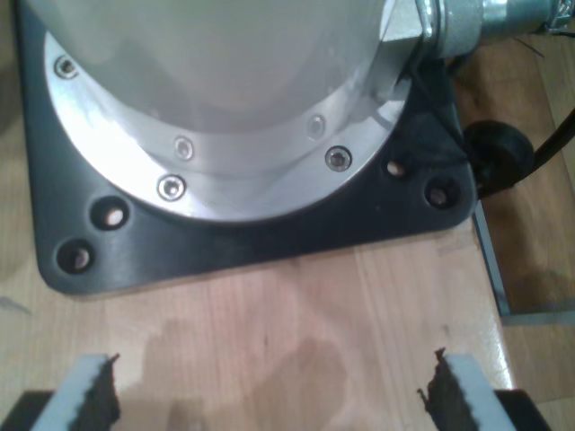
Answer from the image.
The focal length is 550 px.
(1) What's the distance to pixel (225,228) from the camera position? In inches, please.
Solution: It's 7.1 inches away.
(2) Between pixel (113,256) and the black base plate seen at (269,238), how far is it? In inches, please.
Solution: It's about 2.0 inches.
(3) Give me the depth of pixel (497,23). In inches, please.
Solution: Around 6.4 inches.
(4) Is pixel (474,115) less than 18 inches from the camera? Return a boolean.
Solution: False
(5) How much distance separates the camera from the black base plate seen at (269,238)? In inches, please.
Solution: About 7.1 inches.
